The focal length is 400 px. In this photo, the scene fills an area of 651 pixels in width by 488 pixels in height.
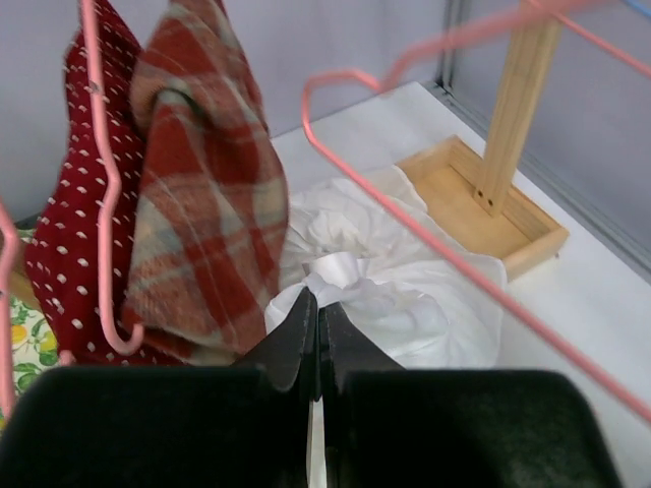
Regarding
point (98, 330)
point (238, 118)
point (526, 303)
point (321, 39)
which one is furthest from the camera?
point (321, 39)

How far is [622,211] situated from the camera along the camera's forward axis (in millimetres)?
563

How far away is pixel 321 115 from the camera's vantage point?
2.562 feet

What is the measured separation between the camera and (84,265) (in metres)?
0.197

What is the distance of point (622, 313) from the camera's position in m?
0.491

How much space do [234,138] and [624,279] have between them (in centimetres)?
52.6

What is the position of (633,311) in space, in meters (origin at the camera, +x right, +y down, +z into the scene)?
(0.383, 0.080, 0.491)

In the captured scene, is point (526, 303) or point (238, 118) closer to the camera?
point (238, 118)

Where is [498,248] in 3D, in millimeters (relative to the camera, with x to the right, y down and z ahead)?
(244, 1, 561)

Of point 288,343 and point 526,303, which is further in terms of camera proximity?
point 526,303

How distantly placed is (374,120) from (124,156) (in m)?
0.603

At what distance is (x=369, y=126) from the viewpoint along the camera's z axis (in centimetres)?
75.7

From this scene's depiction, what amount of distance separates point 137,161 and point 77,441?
241 mm

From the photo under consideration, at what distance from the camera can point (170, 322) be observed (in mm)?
205

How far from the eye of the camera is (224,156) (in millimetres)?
289

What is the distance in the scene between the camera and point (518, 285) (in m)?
0.532

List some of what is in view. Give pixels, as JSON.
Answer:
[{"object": "skirt", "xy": [387, 306]}]

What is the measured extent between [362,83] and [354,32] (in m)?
0.101
